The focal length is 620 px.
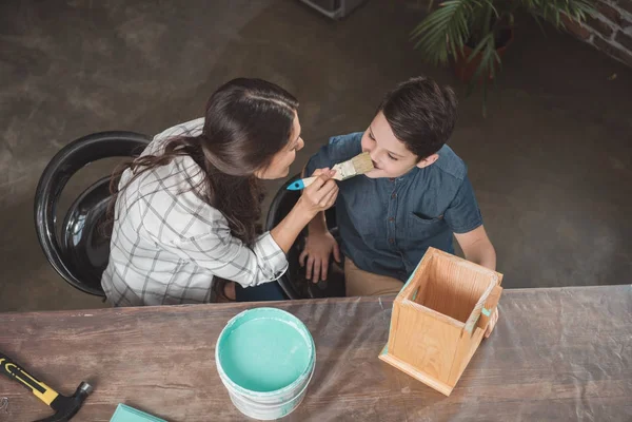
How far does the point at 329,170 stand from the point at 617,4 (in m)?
2.28

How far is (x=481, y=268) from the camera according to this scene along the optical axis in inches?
47.7

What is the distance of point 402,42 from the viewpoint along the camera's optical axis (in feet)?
11.0

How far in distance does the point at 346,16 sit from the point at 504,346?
2552mm

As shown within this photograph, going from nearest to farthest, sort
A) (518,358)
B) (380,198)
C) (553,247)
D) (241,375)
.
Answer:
(241,375) < (518,358) < (380,198) < (553,247)

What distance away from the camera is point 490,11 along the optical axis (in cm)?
265

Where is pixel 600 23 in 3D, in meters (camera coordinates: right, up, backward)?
(1.48, 0.97, -3.19)

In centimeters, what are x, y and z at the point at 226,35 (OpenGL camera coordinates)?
(-49, 97, -342)

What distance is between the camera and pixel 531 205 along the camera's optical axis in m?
2.79

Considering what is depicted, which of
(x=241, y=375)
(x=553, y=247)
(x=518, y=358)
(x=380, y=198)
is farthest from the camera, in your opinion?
(x=553, y=247)

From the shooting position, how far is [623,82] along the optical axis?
10.4 ft

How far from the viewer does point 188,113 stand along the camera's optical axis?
10.1 ft

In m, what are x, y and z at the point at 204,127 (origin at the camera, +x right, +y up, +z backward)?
(-0.27, 0.20, -1.47)

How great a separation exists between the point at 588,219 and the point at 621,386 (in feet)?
5.14

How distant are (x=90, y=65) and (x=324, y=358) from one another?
2.54 meters

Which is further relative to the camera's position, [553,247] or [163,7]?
[163,7]

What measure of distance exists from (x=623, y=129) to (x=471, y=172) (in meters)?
0.80

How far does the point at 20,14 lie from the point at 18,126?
0.88 m

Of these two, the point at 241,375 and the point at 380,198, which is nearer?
the point at 241,375

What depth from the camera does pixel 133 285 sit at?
5.39ft

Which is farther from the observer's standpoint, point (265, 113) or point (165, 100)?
point (165, 100)

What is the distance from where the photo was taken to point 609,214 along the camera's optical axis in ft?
8.98

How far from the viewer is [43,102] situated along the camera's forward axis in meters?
3.12
